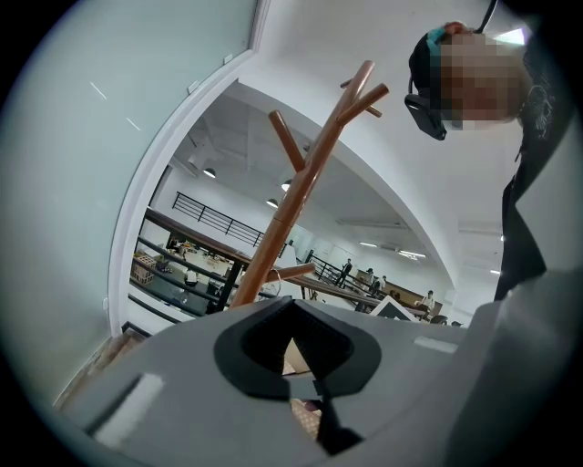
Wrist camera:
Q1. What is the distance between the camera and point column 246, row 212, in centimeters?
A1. 669.0 centimeters

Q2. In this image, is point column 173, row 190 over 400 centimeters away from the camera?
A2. yes

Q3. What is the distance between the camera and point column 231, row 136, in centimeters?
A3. 388.3 centimeters

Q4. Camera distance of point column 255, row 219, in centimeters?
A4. 682.3 centimeters

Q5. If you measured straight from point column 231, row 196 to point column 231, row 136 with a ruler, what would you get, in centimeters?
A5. 310.0 centimeters

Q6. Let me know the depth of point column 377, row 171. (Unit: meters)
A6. 1.206 meters

